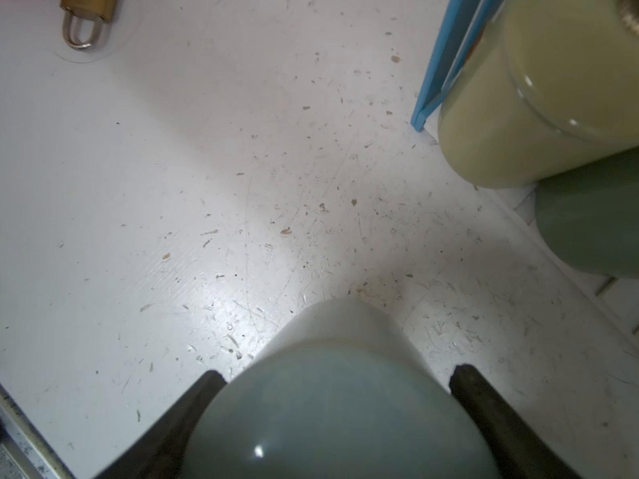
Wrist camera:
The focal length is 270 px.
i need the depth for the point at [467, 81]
13.2 cm
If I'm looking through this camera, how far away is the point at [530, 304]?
19.0 cm
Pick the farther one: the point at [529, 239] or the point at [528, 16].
The point at [529, 239]
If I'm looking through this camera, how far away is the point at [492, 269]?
19.4 cm
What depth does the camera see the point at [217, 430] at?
6.4 cm
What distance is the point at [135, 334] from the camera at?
21.2 cm
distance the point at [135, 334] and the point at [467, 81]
26.9 cm
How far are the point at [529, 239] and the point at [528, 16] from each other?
15.2 cm
